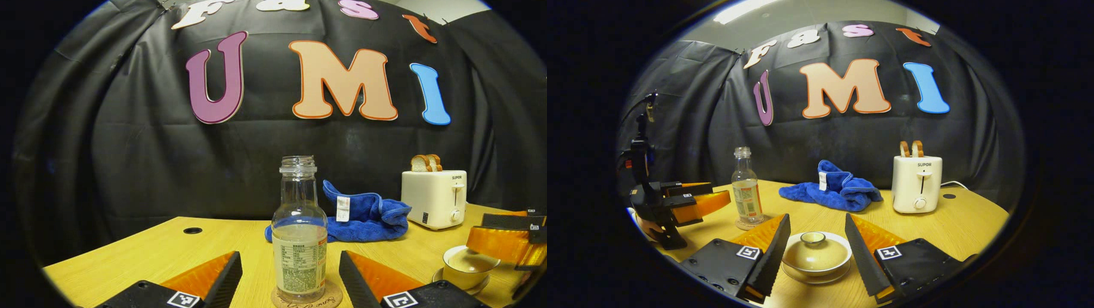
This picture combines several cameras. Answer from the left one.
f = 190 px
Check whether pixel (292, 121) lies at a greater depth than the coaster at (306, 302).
Yes

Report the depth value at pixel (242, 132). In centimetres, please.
54.1 centimetres

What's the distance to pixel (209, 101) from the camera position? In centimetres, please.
54.8 centimetres

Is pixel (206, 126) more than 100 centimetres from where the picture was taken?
No

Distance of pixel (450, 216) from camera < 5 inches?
No

